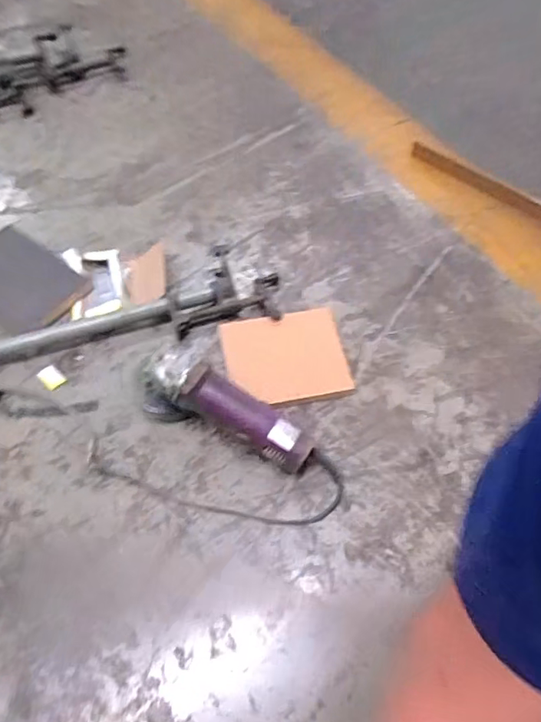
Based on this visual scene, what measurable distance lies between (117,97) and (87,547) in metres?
0.984

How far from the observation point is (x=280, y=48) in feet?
4.478

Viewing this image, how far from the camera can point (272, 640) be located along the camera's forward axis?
613mm

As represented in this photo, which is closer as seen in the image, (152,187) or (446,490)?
(446,490)

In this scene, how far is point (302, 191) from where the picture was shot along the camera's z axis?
43.08 inches

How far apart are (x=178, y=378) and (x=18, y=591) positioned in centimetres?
34.8

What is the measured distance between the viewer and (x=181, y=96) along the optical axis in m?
1.245

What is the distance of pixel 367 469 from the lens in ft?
2.452

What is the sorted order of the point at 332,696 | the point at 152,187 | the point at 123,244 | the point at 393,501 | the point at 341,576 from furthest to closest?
the point at 152,187 > the point at 123,244 > the point at 393,501 > the point at 341,576 > the point at 332,696

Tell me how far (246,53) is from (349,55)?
11.36 inches

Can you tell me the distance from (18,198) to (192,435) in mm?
612

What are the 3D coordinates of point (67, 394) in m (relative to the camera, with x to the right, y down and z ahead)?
(-0.313, 0.059, 0.811)

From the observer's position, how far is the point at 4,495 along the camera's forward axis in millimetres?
715

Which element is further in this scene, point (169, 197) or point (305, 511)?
point (169, 197)

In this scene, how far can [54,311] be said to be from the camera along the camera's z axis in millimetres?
897

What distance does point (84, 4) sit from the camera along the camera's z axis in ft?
4.863

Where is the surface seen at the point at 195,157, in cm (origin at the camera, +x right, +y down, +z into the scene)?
(-15.0, -38.8, 114.5)

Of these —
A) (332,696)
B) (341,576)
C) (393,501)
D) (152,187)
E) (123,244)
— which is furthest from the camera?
(152,187)

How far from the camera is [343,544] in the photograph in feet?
2.234

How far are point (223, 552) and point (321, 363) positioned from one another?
13.26 inches

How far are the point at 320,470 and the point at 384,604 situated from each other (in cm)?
20.5

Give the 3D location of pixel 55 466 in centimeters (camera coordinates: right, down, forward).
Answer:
(-31.0, 15.7, 73.9)

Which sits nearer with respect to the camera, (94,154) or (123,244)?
(123,244)
